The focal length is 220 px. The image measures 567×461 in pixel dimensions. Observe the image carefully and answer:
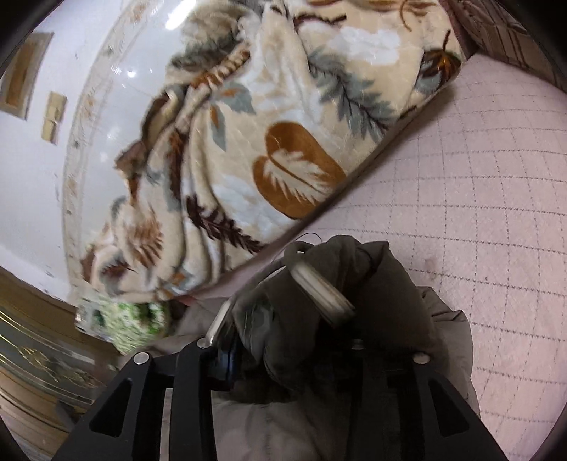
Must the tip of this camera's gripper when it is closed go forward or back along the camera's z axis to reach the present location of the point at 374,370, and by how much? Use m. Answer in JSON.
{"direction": "back", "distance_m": 0.066}

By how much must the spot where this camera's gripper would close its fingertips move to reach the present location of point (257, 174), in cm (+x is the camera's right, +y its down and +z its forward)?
(-2.9, -12.6, 13.8)

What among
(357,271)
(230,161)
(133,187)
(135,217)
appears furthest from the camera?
(133,187)

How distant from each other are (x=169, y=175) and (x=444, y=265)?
0.38 metres

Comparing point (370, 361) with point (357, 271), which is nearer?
point (370, 361)

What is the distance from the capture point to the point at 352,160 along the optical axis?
22.2 cm

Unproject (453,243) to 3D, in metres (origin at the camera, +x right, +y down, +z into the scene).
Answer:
(0.161, 0.000, 0.154)

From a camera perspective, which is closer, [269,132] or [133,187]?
[269,132]

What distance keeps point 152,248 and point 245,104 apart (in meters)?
0.32

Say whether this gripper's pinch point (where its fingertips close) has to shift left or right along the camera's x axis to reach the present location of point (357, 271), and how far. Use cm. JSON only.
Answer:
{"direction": "right", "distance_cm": 3.8}

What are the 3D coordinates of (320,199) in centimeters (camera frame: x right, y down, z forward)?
(5.2, -5.7, 27.0)

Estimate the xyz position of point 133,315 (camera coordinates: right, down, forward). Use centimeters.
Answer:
(-34.5, 16.7, 40.7)

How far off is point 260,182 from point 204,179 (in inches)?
3.41

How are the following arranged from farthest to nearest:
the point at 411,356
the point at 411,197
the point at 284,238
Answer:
the point at 284,238 → the point at 411,197 → the point at 411,356

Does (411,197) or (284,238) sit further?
(284,238)

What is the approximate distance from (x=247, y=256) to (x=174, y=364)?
0.29m

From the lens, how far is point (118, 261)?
0.42 m

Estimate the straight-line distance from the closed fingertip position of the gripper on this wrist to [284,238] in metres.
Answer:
0.22

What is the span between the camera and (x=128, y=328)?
1.380 ft

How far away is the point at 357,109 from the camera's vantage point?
0.595 ft

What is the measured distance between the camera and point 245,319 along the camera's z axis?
0.296 ft

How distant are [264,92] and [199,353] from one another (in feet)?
0.86

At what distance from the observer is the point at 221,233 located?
0.33 meters

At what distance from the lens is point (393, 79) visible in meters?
0.15

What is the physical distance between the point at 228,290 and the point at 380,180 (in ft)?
1.13

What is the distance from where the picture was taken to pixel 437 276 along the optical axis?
0.521 ft

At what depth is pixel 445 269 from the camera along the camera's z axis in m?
0.15
